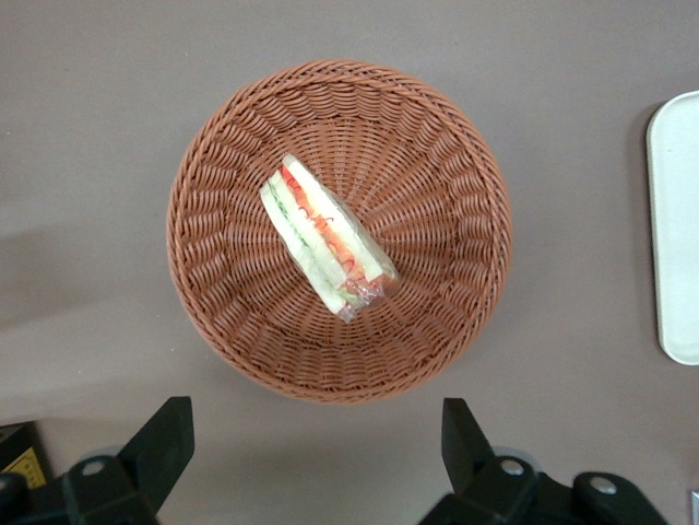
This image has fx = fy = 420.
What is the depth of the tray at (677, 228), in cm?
40.6
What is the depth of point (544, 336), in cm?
43.3
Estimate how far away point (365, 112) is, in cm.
36.7
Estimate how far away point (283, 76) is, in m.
0.329
